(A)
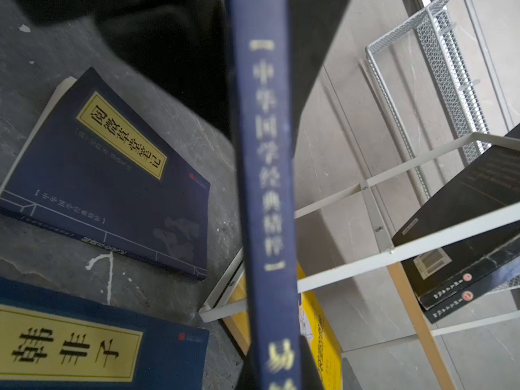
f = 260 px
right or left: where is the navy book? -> left
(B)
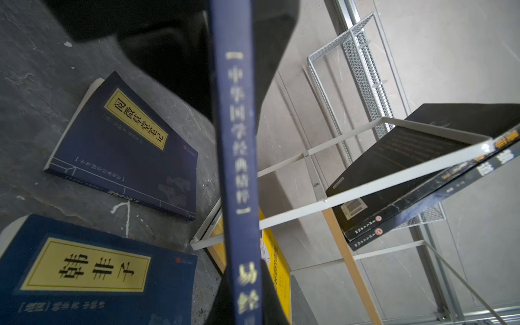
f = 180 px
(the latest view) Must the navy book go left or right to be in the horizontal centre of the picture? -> right
